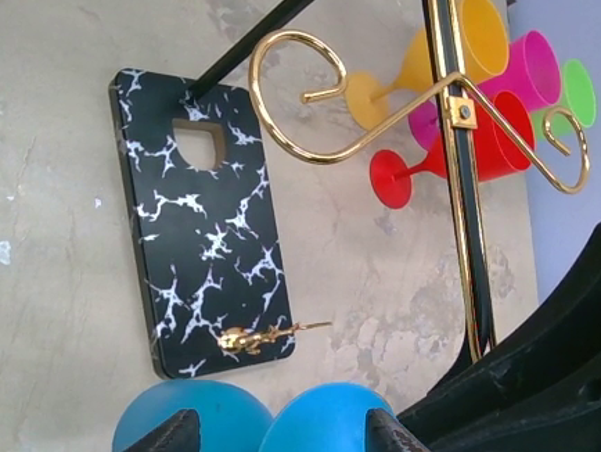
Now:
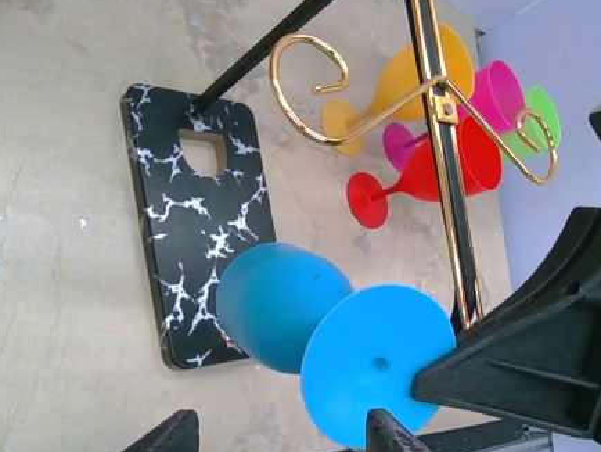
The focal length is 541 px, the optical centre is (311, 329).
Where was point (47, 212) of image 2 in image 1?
[61, 192]
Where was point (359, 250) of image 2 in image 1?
[381, 231]
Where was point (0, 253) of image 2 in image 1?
[13, 234]
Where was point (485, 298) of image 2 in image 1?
[509, 282]
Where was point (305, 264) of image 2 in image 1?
moved
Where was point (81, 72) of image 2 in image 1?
[95, 43]
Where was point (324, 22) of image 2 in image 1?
out of view
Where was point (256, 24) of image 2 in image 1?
out of view
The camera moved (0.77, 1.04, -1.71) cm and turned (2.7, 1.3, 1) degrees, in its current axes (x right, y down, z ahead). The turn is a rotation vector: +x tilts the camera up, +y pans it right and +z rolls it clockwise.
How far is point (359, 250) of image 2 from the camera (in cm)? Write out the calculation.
Match in image 1: (381, 231)
Lens distortion: small
Without the rotation = (381, 231) rotated by (-2.7, -1.3, -1) degrees = (367, 256)
Shift in x = 367 - 359 = 8 px, too small to triangulate
Depth ~ 67.4 cm
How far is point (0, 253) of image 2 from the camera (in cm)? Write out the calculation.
Match in image 1: (13, 234)
Lens distortion: small
Without the rotation = (13, 234) rotated by (-2.7, -1.3, -1) degrees = (-2, 264)
Shift in y = 264 - 253 = 11 px
Pixels from centre = 264 - 329 = -65 px
Depth = (focal length * move down - pixels from centre * move ahead) / shift = (541 * 1.04 - (-65) * (-1.71)) / 11 = (562.64 - 111.15) / 11 = 451.49 / 11 = 41.0 cm
